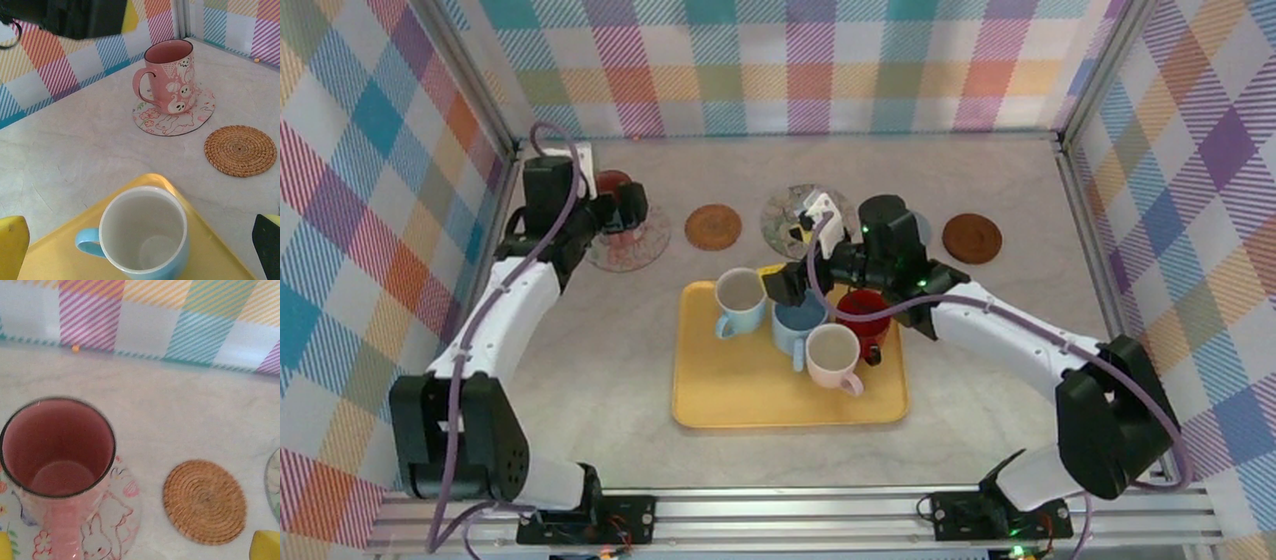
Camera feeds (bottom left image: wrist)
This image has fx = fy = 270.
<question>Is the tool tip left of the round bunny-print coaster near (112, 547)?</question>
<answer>no</answer>
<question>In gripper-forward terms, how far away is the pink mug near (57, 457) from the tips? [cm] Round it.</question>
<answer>19</answer>
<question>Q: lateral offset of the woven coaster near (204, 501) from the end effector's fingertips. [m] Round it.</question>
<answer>right: 0.09</answer>
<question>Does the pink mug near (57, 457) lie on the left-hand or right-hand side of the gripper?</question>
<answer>left</answer>
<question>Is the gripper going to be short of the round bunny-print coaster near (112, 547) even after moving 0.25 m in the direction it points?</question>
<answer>no</answer>
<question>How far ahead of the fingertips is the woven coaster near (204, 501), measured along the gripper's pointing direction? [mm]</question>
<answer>195</answer>
